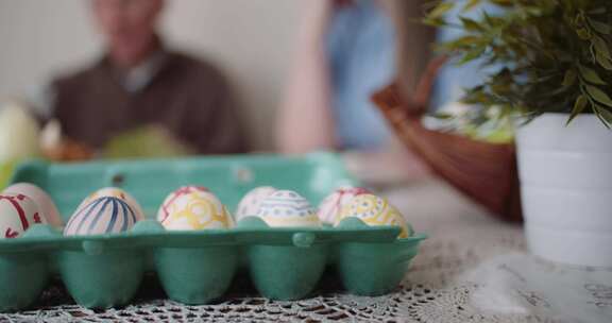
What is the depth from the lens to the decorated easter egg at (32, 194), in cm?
48.7
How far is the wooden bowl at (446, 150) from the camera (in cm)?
67.5
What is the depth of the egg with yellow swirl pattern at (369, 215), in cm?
46.4
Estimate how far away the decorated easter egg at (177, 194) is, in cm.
47.0
